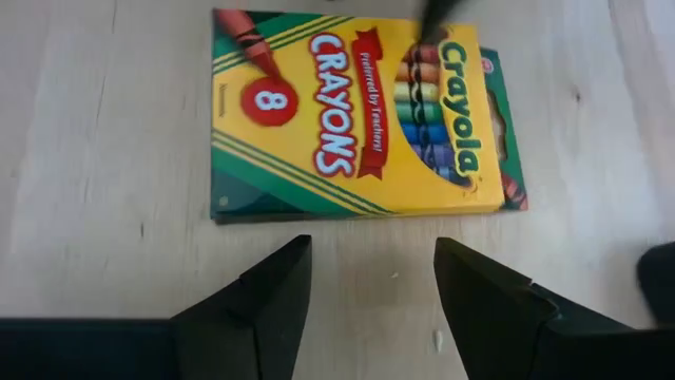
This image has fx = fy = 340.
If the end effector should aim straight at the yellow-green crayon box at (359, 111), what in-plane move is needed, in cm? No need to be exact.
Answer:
0 cm to the left, 4 cm up.
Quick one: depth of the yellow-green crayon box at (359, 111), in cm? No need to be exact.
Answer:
Approximately 12 cm.
